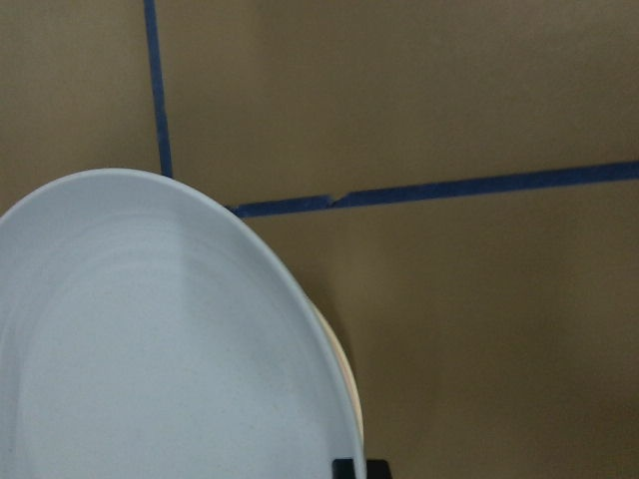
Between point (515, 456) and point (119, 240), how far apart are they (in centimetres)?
25.2

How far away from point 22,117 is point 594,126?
0.433 metres

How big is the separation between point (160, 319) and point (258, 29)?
219 mm

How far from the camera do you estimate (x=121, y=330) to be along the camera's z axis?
197 mm

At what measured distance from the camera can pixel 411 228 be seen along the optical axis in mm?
288

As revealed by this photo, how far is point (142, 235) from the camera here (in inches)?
7.52

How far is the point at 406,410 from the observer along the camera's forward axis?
0.963 ft

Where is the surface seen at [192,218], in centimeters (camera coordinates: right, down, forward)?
(-5.1, -0.8, 18.4)

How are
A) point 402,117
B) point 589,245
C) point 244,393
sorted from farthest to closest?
1. point 402,117
2. point 589,245
3. point 244,393

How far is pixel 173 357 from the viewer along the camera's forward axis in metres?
0.189

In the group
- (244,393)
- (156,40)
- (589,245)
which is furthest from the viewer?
(156,40)

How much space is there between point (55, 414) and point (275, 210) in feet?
0.567

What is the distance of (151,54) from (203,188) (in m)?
0.111

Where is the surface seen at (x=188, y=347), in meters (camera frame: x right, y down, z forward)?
(-0.054, 0.045, 0.187)

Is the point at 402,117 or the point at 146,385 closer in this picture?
the point at 146,385

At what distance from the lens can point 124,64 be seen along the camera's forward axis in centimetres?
35.7

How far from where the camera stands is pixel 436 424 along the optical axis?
0.945ft

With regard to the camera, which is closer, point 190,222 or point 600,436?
point 190,222

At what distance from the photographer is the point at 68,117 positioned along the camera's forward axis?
0.379 metres

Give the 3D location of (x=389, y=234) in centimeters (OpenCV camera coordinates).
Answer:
(4.4, -0.3, 29.3)

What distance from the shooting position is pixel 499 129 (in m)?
0.269

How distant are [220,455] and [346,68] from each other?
0.768 feet

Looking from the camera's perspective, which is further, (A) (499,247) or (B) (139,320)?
(A) (499,247)
